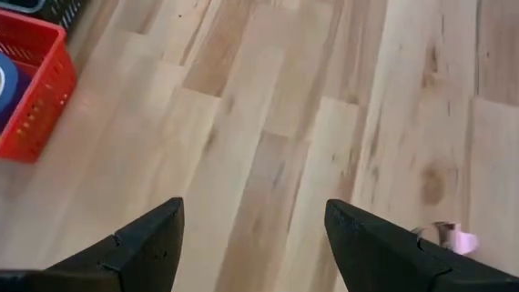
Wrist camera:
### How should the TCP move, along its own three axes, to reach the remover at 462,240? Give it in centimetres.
16.0 cm to the right, 6.9 cm down, 8.7 cm forward

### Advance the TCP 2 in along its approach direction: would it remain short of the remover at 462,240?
Yes

